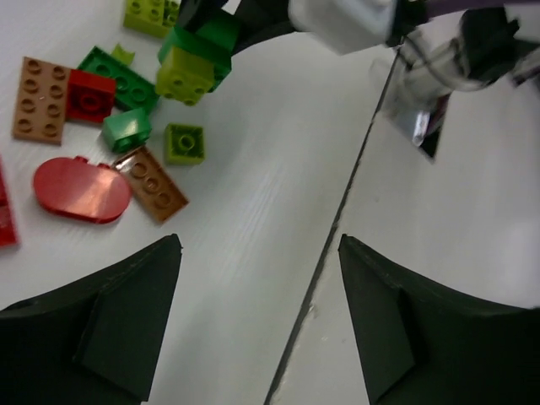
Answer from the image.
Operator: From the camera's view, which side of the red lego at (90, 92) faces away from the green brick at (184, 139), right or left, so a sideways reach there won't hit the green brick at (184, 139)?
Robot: Left.
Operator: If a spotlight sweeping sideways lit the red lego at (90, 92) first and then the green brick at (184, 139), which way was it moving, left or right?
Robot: Right.
